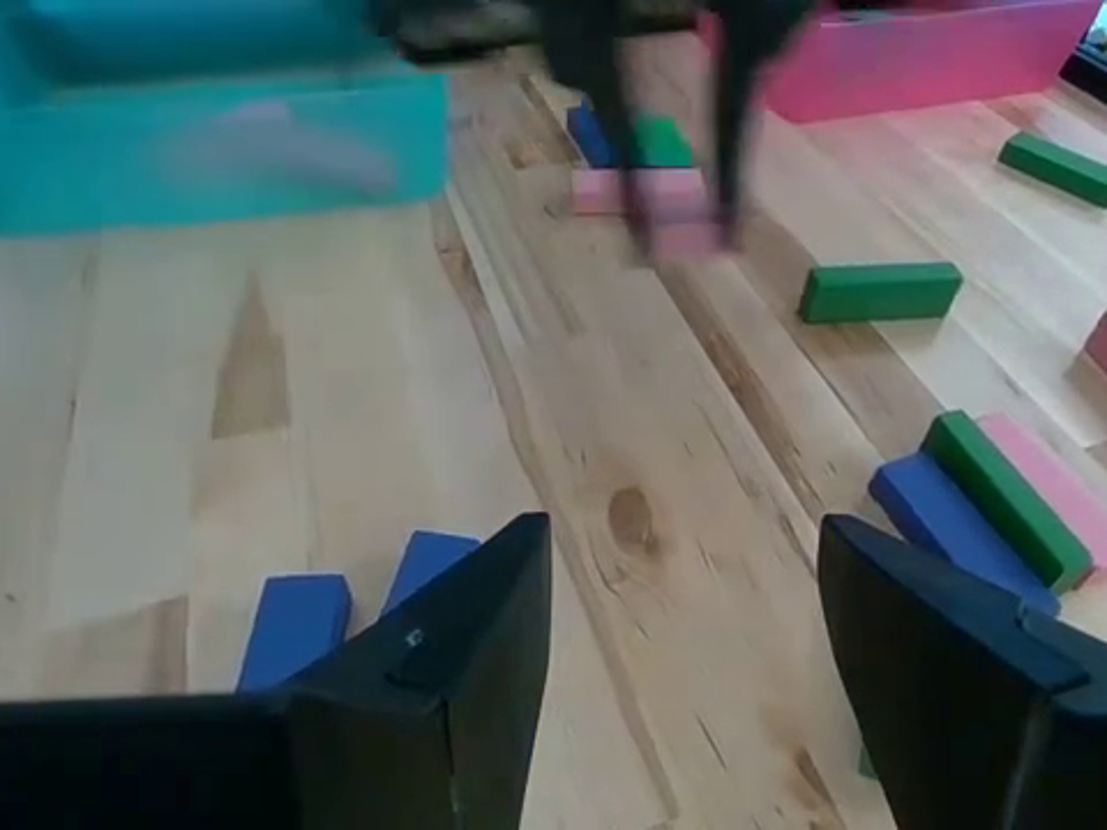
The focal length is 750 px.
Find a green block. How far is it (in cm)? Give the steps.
Pixel: (1025, 519)
Endpoints: (935, 420), (1078, 579)
Apparent size = sqrt((1078 - 935)**2 + (579 - 420)**2) = 214 px
Physical size ~ 7.5 cm
Depth = focal length * physical size / apparent size = 750 * 7.5 / 214 = 26.3 cm
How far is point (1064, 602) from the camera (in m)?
0.27
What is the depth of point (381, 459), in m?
0.29
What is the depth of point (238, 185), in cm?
39.0
